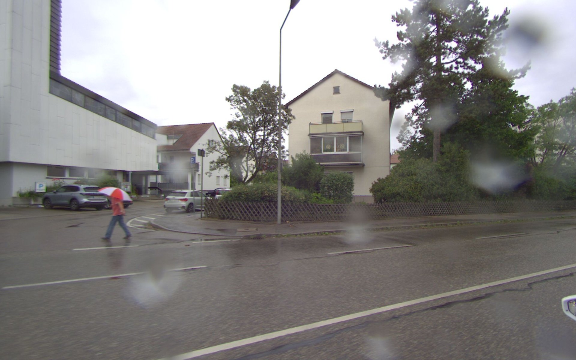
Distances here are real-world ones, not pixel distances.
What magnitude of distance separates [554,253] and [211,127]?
46.7 meters

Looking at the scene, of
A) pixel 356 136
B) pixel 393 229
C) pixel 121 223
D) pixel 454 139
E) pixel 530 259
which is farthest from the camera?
pixel 356 136

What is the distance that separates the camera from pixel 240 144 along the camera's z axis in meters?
16.7

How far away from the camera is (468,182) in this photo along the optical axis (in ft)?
60.1

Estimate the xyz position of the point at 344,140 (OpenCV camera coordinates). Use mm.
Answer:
(4823, -3576, 26177)

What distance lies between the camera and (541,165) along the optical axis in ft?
80.7

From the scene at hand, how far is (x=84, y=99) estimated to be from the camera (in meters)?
26.6

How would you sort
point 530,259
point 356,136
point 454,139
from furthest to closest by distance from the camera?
1. point 356,136
2. point 454,139
3. point 530,259

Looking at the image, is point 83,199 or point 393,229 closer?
point 393,229

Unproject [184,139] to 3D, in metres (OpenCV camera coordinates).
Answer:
(-15.60, -6.14, 43.81)

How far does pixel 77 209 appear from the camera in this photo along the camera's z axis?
18318 mm

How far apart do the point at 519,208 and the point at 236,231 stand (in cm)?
2100

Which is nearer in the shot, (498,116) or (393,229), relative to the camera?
(393,229)

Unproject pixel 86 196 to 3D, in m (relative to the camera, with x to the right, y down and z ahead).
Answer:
(-12.96, 0.89, 18.79)

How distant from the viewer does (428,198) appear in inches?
688

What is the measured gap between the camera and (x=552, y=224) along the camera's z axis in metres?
13.4

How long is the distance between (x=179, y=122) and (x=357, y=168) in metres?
34.7

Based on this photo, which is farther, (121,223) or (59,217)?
(59,217)

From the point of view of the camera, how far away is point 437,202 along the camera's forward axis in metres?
17.4

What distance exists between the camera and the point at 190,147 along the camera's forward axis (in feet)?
140

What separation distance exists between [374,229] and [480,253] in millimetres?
5251

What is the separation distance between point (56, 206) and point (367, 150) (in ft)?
78.4

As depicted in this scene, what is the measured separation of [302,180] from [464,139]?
1134 centimetres
